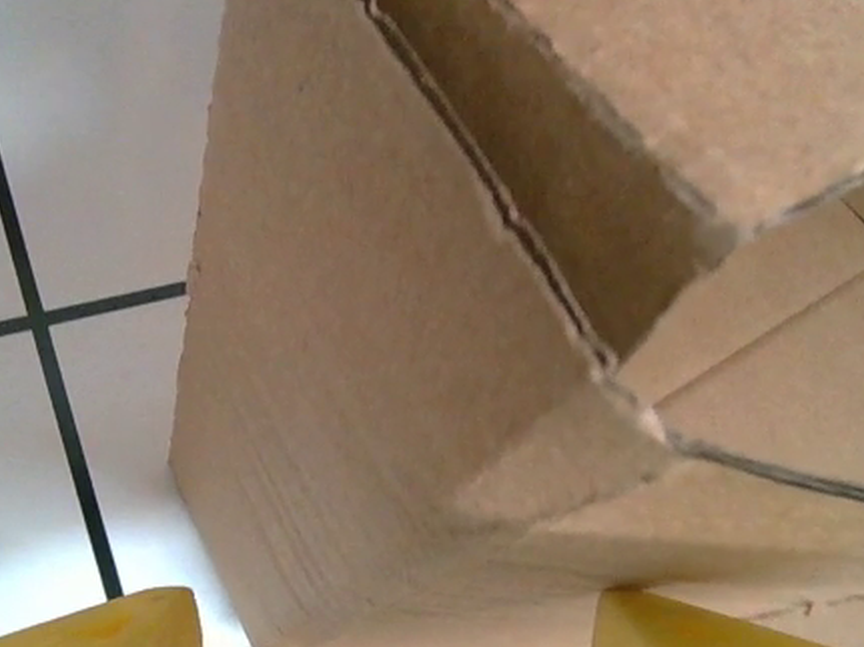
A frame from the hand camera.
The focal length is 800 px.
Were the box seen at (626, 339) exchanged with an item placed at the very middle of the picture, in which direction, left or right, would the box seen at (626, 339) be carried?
Left
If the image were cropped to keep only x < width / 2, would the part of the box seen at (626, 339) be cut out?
Yes
